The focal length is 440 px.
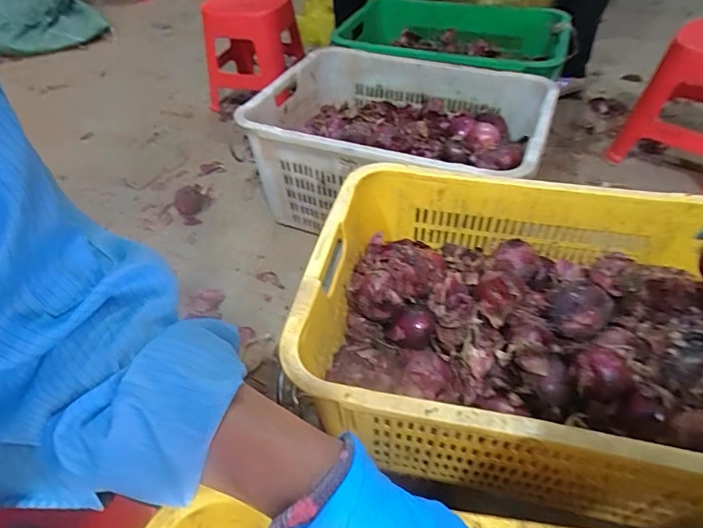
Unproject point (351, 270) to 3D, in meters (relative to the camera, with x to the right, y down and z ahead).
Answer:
(-0.001, 0.010, 0.726)

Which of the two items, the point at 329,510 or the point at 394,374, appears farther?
the point at 394,374

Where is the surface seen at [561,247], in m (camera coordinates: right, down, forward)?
(0.359, -0.027, 0.753)

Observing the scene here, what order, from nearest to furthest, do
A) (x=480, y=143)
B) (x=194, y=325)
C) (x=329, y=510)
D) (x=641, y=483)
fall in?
(x=329, y=510), (x=194, y=325), (x=641, y=483), (x=480, y=143)

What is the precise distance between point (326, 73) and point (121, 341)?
3.329 ft

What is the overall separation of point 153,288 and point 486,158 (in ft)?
2.656

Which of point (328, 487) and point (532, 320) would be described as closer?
point (328, 487)

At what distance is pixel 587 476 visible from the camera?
1.712ft

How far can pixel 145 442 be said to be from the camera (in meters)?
0.220

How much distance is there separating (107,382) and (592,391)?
0.558 metres

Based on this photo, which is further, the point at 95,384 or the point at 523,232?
the point at 523,232

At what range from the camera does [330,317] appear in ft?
2.103

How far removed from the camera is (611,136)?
1.330 meters

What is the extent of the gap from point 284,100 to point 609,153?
3.073 ft

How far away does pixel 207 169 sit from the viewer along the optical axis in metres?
1.277

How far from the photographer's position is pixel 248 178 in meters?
1.238

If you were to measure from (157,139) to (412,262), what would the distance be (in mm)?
1107

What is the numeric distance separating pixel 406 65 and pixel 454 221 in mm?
461

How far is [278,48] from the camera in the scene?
1342 millimetres

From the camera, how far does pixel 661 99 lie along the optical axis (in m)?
1.103

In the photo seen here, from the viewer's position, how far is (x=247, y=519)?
425 mm

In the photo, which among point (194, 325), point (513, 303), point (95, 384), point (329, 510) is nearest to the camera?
point (329, 510)

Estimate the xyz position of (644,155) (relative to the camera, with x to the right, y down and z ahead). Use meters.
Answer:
(0.822, -0.303, 1.238)
